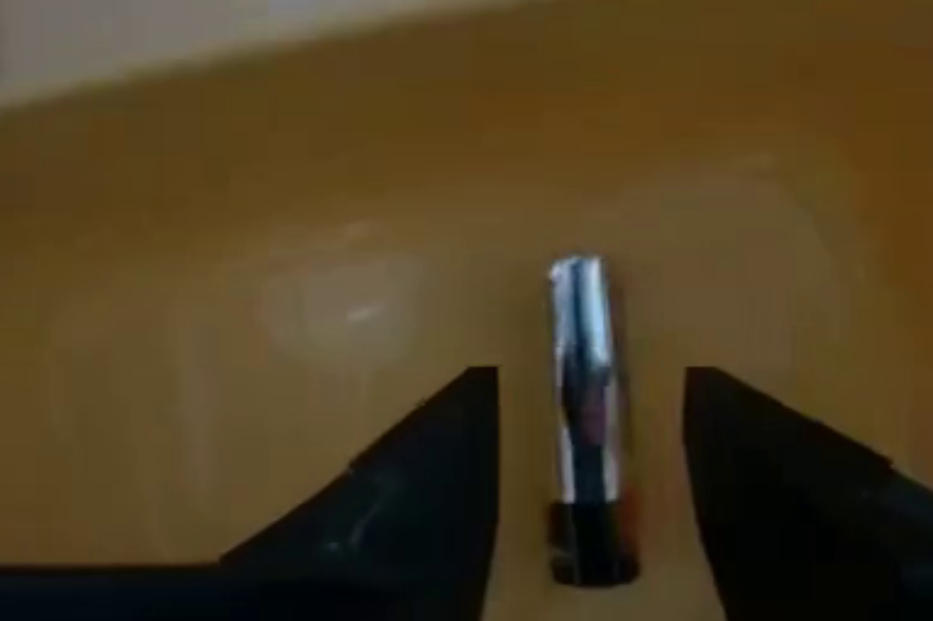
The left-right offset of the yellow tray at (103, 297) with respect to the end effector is 7.8 cm to the left.
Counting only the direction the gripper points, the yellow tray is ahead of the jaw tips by 2.4 cm.
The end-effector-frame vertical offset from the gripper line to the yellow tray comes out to 0.5 cm up.
